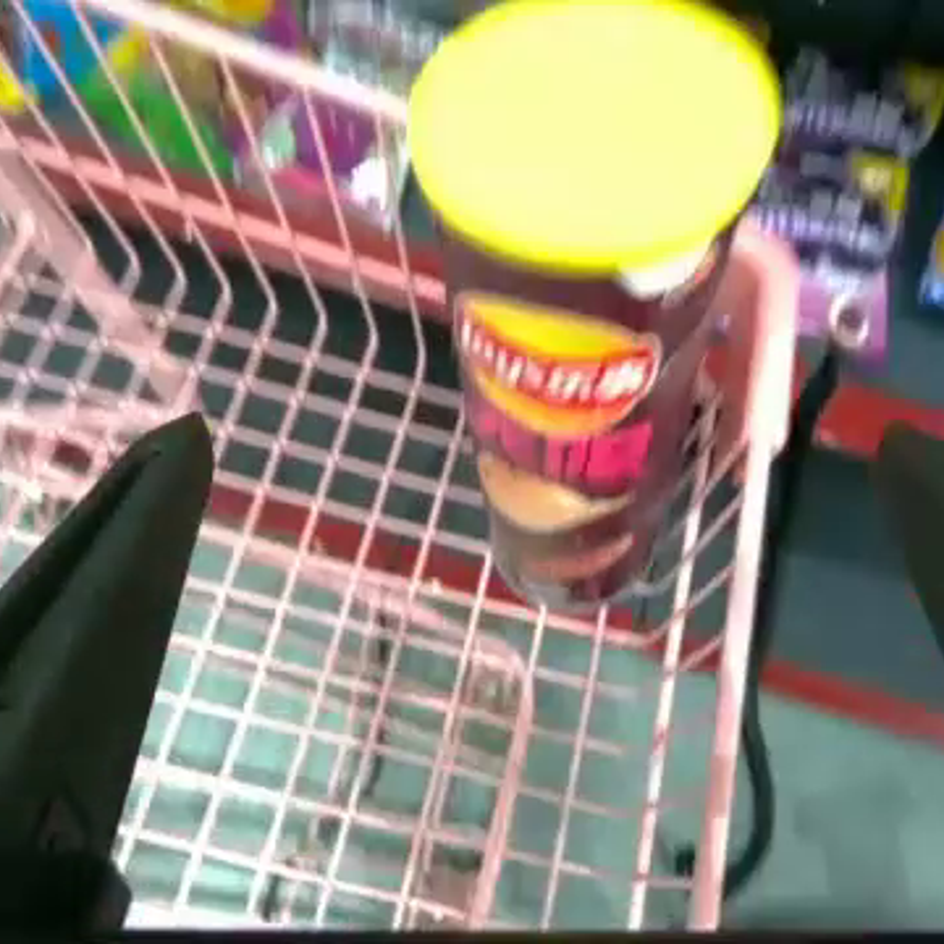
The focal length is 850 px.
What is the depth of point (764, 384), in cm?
25.8
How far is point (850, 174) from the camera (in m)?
0.554
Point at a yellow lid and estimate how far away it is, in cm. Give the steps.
Location: (593, 106)
Edge pixels: (410, 136), (774, 136)
Apparent size = 774 - 410 = 364 px
Real size ~ 7.2 cm
Depth = focal length * real size / apparent size = 850 * 7.2 / 364 = 16.8 cm
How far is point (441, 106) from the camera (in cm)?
17.1
